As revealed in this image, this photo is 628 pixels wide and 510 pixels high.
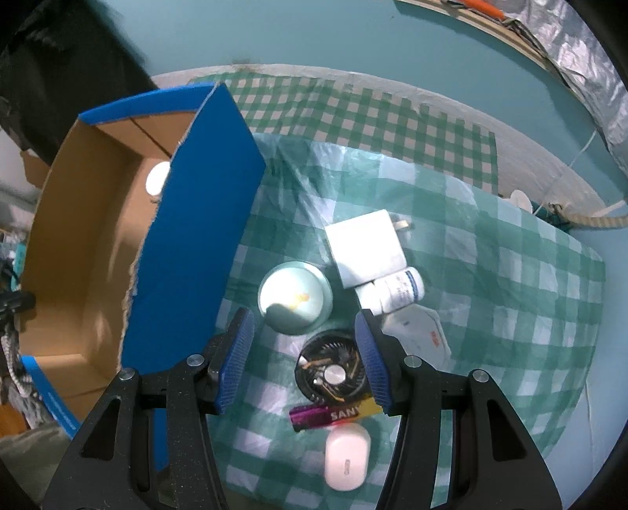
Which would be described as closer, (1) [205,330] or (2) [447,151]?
(1) [205,330]

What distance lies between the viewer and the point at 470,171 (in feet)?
1.71

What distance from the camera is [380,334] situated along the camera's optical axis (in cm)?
9.3

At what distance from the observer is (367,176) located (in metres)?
0.20

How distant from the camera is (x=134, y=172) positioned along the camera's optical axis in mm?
246

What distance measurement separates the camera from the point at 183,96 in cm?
12.3

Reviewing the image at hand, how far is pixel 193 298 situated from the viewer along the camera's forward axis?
0.15 m

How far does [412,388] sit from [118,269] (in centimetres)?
29.9

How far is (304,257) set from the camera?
200 mm

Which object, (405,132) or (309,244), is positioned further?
(405,132)

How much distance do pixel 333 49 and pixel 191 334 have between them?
744 millimetres

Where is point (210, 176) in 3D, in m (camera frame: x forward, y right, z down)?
(0.138, -0.058, -0.048)

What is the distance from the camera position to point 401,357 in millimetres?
79

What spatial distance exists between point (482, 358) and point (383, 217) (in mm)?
162

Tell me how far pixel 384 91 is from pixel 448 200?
59.1 centimetres

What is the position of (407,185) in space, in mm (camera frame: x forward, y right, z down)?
(199, 93, -62)

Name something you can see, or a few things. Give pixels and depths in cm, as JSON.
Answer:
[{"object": "small white bottle", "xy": [395, 292], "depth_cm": 16.2}, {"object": "round black fan", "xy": [332, 371], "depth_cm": 15.4}, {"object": "white oval case", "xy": [347, 457], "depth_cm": 13.9}, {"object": "battery", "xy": [334, 417], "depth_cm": 16.1}, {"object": "white charger", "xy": [367, 255], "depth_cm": 16.8}, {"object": "green checked cloth", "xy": [491, 275], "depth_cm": 17.4}]

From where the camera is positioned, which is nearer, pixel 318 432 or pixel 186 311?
pixel 186 311
